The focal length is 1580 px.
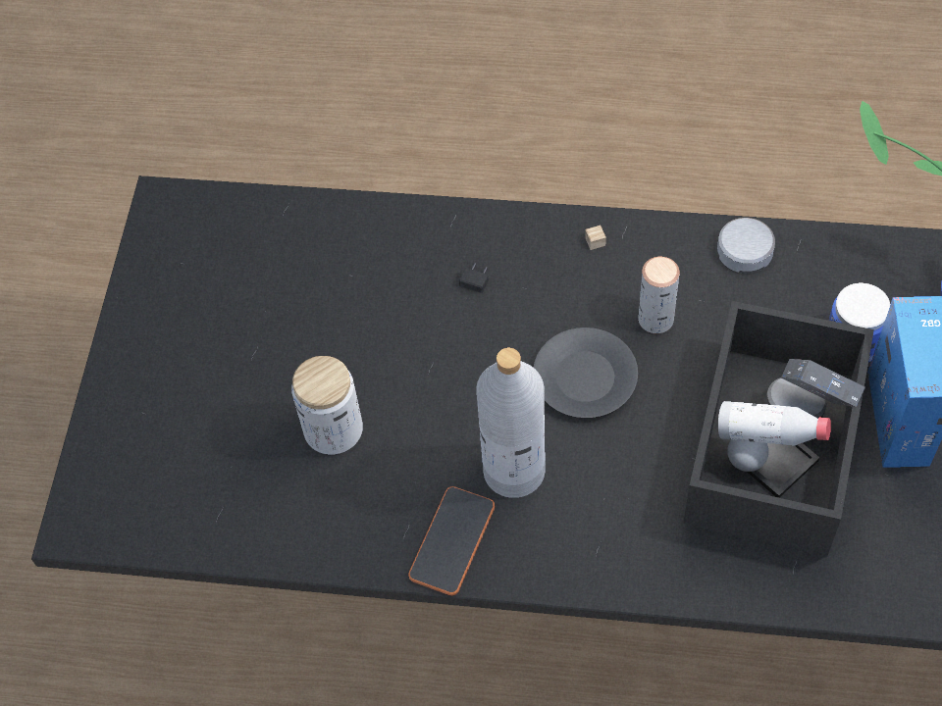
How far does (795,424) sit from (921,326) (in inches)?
8.39

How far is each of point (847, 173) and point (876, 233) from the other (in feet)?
2.877

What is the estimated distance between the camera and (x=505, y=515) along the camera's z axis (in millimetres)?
2208

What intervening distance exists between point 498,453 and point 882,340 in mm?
564

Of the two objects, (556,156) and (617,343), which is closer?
(617,343)

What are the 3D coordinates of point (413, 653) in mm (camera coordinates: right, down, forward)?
(-101, 529, 2770)

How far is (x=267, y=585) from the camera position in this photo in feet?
7.191

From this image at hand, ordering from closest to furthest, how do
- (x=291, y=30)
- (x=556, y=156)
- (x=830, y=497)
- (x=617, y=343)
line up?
(x=830, y=497), (x=617, y=343), (x=556, y=156), (x=291, y=30)

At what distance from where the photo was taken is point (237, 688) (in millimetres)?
2751

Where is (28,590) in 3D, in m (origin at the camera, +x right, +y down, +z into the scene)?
(-0.804, 0.433, 2.866)

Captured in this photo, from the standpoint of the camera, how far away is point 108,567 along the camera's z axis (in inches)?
86.68

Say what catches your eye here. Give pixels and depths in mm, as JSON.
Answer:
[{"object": "box", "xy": [822, 382], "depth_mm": 2126}]

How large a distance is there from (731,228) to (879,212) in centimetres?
92.7

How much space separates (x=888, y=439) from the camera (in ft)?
7.143

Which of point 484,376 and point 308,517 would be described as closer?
point 484,376

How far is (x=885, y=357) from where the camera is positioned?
85.89 inches

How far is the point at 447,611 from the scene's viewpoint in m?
2.808

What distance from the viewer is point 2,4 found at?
3.626 m
